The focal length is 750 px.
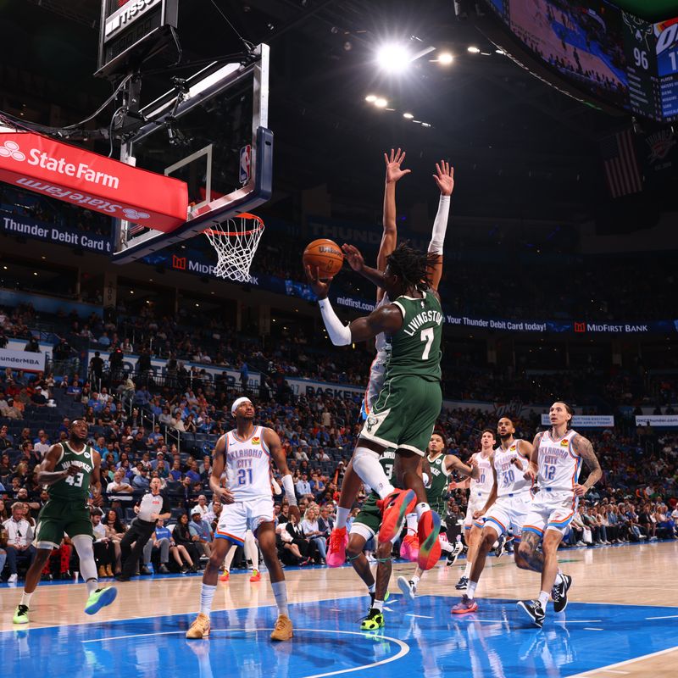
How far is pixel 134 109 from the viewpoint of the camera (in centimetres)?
837

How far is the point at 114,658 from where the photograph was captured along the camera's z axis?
5383 millimetres

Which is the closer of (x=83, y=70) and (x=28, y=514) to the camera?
(x=28, y=514)

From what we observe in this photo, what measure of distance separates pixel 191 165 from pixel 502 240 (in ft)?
117

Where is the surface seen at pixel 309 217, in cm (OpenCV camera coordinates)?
(-139, -578, 3544)

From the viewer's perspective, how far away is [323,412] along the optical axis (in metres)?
25.5

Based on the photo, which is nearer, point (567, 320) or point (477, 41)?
point (477, 41)

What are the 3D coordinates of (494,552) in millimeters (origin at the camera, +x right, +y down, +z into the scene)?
(4058, 5562, 19469)

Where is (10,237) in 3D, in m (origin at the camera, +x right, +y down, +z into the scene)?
(-11.25, -3.47, 25.56)

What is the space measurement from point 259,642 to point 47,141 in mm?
5143

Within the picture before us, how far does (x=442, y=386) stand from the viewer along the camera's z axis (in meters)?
34.5

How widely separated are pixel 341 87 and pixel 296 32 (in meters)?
3.54

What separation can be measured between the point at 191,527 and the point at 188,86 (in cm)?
872

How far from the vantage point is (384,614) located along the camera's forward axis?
7.76 meters

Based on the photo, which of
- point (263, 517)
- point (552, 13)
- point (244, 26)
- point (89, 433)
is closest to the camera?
point (263, 517)

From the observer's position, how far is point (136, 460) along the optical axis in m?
16.0

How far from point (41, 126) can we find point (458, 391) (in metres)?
29.5

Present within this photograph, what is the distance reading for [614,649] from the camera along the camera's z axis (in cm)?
556

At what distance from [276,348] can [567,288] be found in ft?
62.5

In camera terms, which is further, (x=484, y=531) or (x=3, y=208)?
(x=3, y=208)

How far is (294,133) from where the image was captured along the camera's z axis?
30672mm

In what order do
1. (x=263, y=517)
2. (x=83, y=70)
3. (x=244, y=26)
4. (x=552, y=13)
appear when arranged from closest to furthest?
(x=263, y=517) < (x=552, y=13) < (x=244, y=26) < (x=83, y=70)

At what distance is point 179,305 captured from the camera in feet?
106
